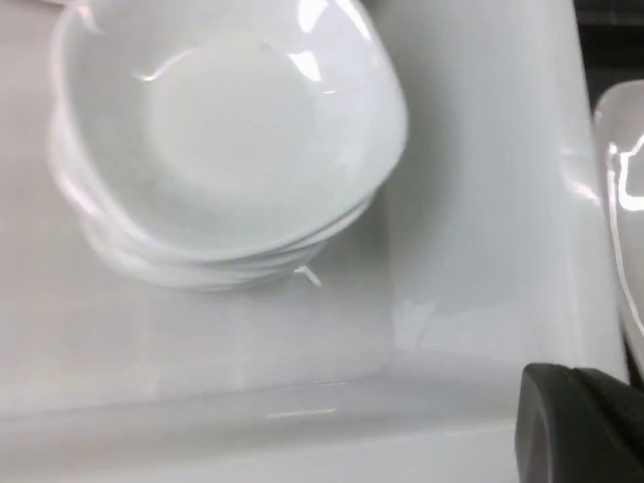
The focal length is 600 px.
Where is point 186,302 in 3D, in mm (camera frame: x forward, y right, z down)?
(327, -73, 33)

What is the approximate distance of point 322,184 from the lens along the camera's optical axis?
0.782ft

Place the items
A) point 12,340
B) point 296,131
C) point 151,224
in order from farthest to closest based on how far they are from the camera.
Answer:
point 12,340 > point 296,131 > point 151,224

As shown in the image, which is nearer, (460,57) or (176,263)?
(176,263)

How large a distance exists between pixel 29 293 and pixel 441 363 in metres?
0.212

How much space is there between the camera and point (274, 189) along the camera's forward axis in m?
0.240

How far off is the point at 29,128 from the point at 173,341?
0.139m

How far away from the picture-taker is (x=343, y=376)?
33.7 centimetres

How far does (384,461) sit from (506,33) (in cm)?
19.2

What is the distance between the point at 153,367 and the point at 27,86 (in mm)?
169

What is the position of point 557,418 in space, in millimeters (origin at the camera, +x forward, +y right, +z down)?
(88, 34, 26)

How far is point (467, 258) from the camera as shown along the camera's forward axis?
0.952 feet

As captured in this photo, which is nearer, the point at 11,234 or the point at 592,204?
the point at 592,204

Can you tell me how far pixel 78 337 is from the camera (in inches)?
12.22

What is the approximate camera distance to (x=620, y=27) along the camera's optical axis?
1.431 feet

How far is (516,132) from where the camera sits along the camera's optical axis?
258mm

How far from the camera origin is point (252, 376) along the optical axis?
325mm

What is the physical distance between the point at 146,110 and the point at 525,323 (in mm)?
174

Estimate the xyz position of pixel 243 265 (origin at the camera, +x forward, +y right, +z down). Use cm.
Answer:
(23.5, -3.0, 0.9)

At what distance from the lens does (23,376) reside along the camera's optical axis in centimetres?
30.0

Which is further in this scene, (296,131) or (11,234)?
(11,234)

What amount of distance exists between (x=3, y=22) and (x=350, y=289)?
245mm

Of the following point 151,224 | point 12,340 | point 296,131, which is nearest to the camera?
point 151,224
